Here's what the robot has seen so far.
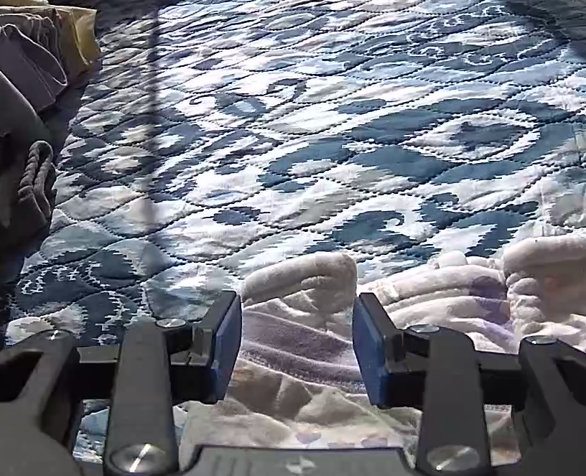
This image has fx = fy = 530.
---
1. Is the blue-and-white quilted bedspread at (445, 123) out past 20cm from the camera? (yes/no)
Yes
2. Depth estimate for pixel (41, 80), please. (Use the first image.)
About 50.6cm
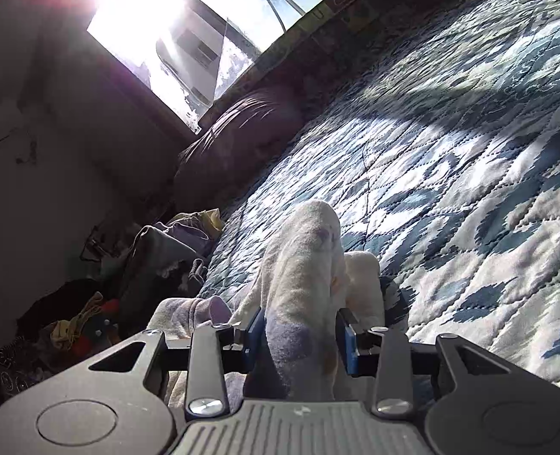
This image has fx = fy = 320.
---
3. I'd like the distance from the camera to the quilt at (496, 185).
About 17.9cm
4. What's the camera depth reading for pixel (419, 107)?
About 39.0cm
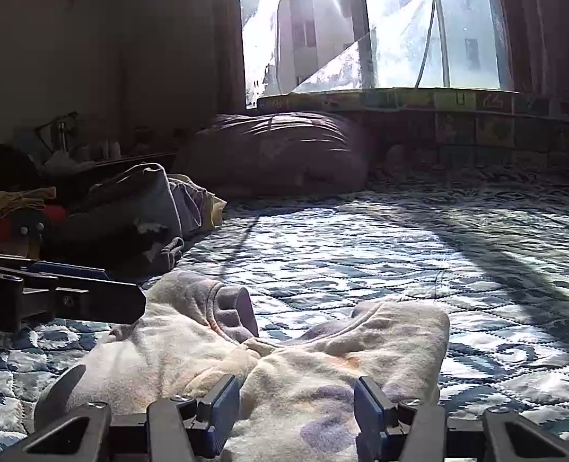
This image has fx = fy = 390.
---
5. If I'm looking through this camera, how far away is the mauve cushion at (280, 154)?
About 132.5cm
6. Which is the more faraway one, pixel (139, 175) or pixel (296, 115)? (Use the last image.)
Pixel (296, 115)
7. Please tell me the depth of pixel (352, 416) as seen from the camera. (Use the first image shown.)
About 18.7cm
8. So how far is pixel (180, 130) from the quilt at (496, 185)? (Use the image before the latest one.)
About 202.1cm
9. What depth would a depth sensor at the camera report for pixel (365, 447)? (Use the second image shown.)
About 4.3cm
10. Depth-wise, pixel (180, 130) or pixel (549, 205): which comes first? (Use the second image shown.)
Pixel (549, 205)
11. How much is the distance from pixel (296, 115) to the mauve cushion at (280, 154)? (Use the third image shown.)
About 30.8cm
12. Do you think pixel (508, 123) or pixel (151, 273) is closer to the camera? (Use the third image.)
Pixel (151, 273)
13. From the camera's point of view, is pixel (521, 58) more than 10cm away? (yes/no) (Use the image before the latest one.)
Yes
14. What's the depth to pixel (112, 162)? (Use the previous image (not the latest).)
About 215.6cm
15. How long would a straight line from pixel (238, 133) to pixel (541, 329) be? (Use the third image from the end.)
About 28.5cm
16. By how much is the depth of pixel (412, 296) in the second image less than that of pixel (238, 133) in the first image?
24.4cm
